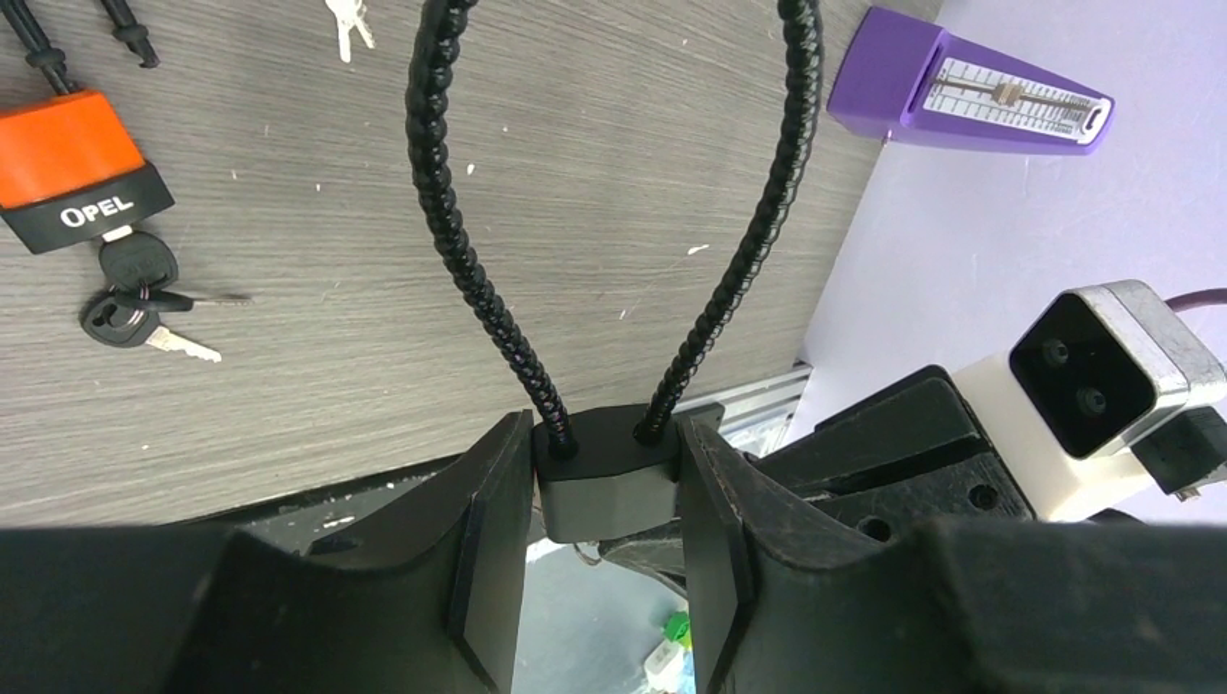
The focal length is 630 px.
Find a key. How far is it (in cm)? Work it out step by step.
Position in the image: (138, 260)
Edge pixels: (134, 230), (141, 286)
Apparent size = √((141 − 134)² + (286 − 230)²) = 56 px
Real size ≈ 2.1 cm
Depth = focal length × real size ÷ apparent size = 630 × 2.1 ÷ 56 = 23.6 cm
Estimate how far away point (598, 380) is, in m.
0.51
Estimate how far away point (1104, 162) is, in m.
0.59
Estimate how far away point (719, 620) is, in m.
0.08
